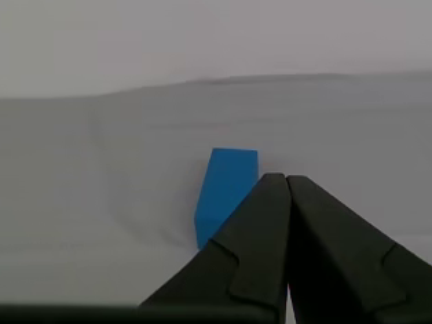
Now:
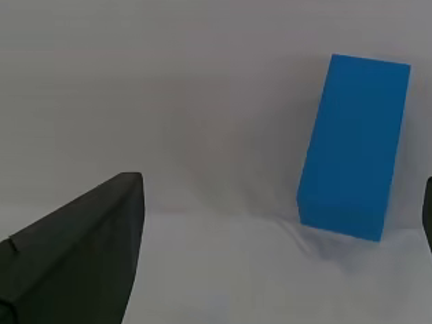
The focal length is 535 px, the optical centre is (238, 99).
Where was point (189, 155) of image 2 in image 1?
[125, 214]
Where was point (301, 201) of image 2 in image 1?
[197, 220]
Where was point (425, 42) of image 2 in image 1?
[275, 143]
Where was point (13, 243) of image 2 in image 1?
on the gripper
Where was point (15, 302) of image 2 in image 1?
on the gripper
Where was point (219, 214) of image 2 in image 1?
[146, 245]
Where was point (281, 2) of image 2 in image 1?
[184, 125]
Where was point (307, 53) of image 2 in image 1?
[202, 153]
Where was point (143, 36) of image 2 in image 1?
[92, 148]
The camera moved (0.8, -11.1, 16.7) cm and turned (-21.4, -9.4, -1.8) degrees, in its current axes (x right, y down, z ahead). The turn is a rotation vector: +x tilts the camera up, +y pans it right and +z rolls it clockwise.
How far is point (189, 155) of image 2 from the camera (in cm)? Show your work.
Match in image 1: (125, 214)
Lens distortion: small
With the camera's turn undone = (125, 214) rotated by (21.4, 9.4, 1.8) degrees = (216, 9)
Disparity in y = 9 − 155 = -146 px
Pixels from centre = 9 − 99 = -90 px
Depth = (focal length × move down − pixels from centre × move ahead) / disparity = (535 × (-11.1) − (-90) × 16.7) / (-146) = (-5938.5 − (-1503)) / (-146) = -4435.5 / (-146) = 30.4 cm
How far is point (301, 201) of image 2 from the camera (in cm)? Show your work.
Match in image 1: (197, 220)
Lens distortion: small
With the camera's turn undone = (197, 220) rotated by (21.4, 9.4, 1.8) degrees = (285, 17)
Disparity in y = 17 − 201 = -184 px
Pixels from centre = 17 − 99 = -82 px
Depth = (focal length × move down − pixels from centre × move ahead) / disparity = (535 × (-11.1) − (-82) × 16.7) / (-184) = (-5938.5 − (-1369.4)) / (-184) = -4569.1 / (-184) = 24.8 cm
